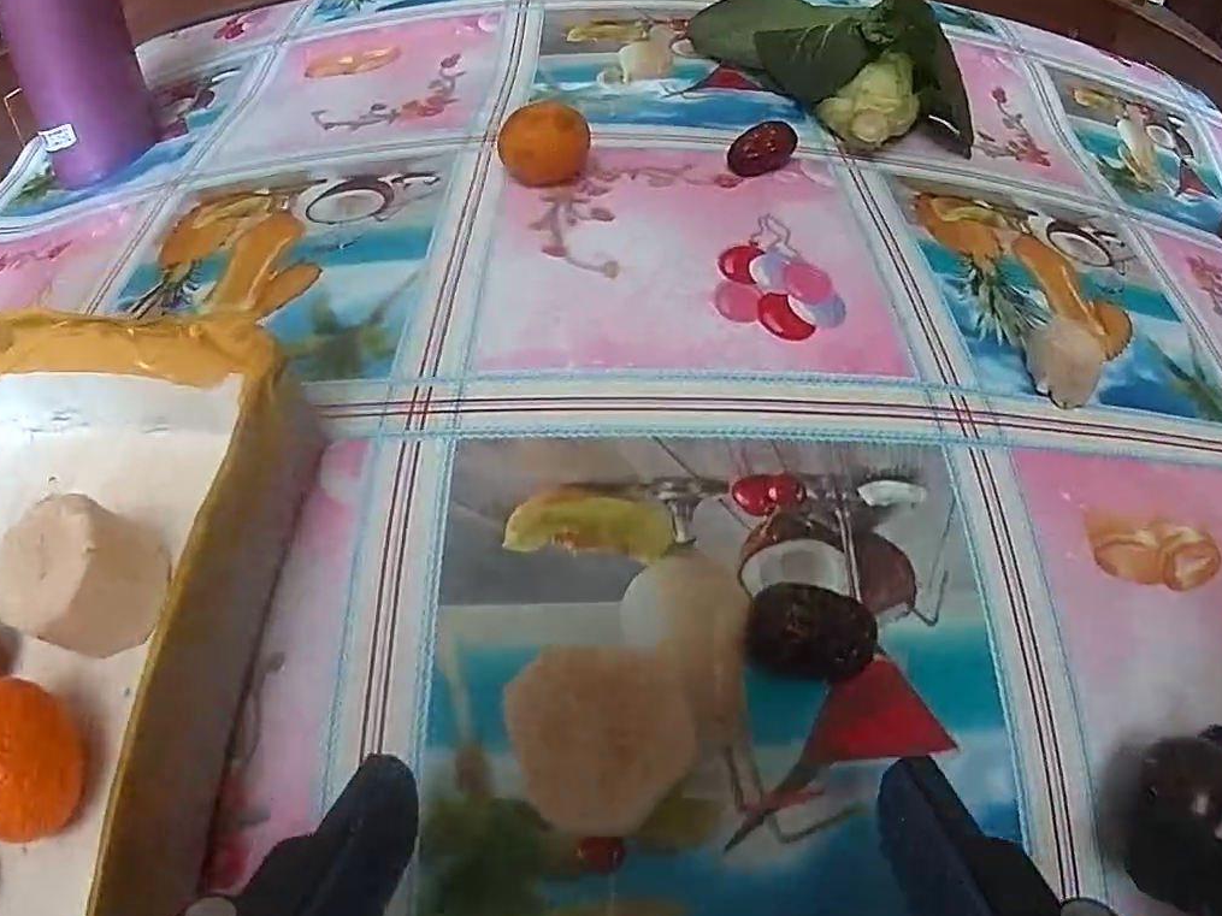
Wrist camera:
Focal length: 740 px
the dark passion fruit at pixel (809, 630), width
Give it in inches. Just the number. 0.7
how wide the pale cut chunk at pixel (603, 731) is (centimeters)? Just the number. 2.8
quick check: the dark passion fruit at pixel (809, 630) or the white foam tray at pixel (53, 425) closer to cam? dark passion fruit
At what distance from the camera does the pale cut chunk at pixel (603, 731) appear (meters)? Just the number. 0.111
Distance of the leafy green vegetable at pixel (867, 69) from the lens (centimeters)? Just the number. 23.7
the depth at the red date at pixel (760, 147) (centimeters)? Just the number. 23.4
